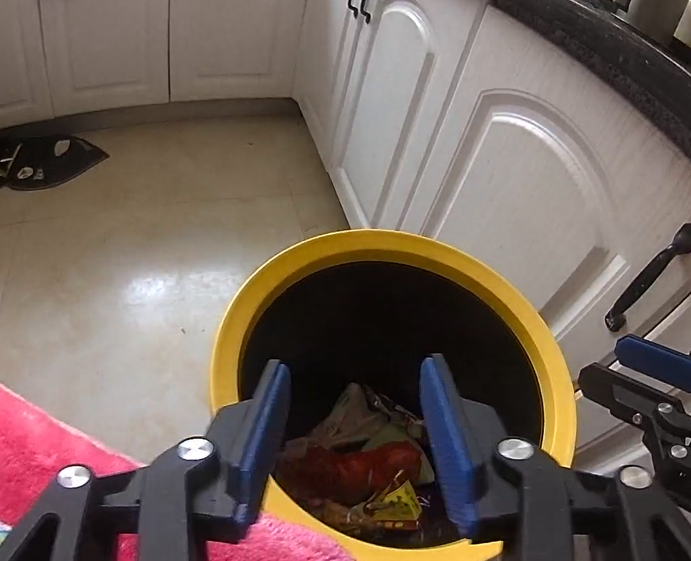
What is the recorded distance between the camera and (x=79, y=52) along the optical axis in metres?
0.92

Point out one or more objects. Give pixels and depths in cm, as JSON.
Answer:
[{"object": "dark mat", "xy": [42, 159], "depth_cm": 102.2}, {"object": "yellow-rimmed bin", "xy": [226, 344], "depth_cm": 25.7}, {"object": "trash", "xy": [364, 465], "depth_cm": 38.2}]

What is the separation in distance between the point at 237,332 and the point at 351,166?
710 mm

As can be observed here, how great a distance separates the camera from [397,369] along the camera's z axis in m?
0.45

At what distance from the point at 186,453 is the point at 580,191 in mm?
385

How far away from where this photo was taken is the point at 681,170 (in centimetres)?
23.1

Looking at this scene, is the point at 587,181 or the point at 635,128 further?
the point at 587,181

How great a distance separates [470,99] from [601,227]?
0.25 metres

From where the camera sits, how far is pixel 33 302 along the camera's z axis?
29.87 inches

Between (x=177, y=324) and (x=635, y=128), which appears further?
(x=177, y=324)

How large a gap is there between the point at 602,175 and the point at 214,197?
983mm

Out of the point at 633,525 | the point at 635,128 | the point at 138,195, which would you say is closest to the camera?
the point at 633,525

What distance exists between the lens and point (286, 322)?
0.33m

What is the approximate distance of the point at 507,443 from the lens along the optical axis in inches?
3.16

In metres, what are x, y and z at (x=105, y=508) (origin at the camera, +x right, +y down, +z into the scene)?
(-0.047, 0.045, 0.062)

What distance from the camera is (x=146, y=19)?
3.044 feet

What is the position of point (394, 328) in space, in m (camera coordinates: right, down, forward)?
(0.049, 0.047, 0.407)

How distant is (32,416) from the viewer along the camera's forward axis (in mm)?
163
